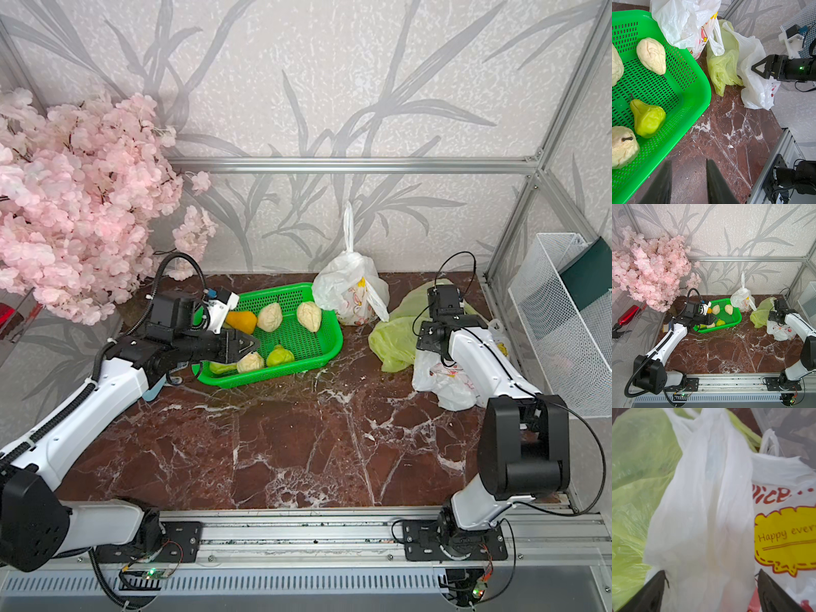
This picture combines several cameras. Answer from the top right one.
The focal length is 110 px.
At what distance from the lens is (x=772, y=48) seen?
2.285ft

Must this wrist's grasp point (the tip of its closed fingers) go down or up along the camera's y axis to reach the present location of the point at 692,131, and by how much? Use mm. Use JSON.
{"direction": "down", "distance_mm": 34}

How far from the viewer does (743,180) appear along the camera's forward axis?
0.419 metres

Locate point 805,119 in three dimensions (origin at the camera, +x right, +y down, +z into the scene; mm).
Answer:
(461, 83, 715)

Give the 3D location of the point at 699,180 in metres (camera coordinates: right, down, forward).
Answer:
(-0.041, 0.200, 0.312)

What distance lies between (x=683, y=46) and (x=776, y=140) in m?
0.611

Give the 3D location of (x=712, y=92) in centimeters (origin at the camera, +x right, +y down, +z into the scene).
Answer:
(-0.9, -3.4, 45.4)

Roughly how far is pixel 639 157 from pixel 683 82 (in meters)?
0.215

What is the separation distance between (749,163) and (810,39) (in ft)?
1.627

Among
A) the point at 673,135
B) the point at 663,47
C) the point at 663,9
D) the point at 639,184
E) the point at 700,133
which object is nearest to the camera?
the point at 639,184

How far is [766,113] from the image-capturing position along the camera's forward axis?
67.5 centimetres

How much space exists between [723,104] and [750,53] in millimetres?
222

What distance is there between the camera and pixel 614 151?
0.469 ft

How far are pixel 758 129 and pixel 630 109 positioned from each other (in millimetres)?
524

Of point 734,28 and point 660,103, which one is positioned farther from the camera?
point 734,28

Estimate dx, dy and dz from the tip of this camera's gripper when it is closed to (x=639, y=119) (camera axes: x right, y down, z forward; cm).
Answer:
(-12.7, -1.7, 11.0)

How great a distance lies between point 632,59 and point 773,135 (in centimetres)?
68.6

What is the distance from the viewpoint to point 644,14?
23.7 centimetres

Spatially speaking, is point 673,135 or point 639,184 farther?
point 673,135

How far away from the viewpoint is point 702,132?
1.196 ft

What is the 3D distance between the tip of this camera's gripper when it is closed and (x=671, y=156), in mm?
221

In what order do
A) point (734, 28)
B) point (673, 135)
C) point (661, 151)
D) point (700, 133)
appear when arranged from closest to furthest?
point (661, 151) → point (673, 135) → point (700, 133) → point (734, 28)

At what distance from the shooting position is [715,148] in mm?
379

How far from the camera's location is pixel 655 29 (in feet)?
0.882

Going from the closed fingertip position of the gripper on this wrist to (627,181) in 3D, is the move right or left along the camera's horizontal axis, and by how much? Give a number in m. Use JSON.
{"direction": "left", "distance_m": 0.107}

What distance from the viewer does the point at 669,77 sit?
0.330 metres
